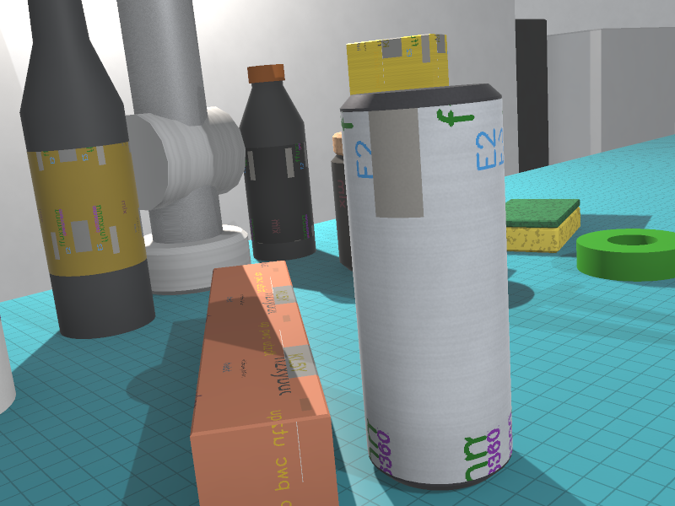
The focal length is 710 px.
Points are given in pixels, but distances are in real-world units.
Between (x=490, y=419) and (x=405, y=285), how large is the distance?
5.6 cm

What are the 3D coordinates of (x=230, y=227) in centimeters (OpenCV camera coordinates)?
(-8.5, -2.1, 56.5)

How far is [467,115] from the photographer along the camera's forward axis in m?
0.211

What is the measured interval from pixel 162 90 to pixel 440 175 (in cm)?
33.4

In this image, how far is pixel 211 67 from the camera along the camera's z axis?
3.354 feet

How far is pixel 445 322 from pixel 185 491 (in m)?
0.114

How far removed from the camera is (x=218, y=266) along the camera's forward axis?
1.684 ft

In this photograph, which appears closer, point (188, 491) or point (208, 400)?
point (208, 400)

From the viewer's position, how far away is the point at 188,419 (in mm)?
312

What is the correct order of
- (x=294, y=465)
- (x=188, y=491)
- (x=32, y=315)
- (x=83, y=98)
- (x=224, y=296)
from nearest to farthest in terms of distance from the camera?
(x=294, y=465)
(x=188, y=491)
(x=224, y=296)
(x=83, y=98)
(x=32, y=315)

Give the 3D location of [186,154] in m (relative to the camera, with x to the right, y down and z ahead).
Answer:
(-0.106, -0.069, 0.494)

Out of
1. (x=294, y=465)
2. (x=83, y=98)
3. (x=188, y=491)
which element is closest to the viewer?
(x=294, y=465)

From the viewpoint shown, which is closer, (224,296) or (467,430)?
(467,430)

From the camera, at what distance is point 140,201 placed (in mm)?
511

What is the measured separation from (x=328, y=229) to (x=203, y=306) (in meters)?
0.243

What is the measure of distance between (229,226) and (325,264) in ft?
0.274

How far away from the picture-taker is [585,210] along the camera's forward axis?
2.252 feet

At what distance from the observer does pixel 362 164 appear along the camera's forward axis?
222mm

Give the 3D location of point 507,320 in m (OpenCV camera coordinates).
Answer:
(0.058, 0.023, 0.240)

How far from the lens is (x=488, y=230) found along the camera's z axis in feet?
0.731

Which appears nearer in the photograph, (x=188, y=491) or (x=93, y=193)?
(x=188, y=491)

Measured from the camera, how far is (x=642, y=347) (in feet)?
1.141

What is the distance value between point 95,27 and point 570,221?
2.143 ft
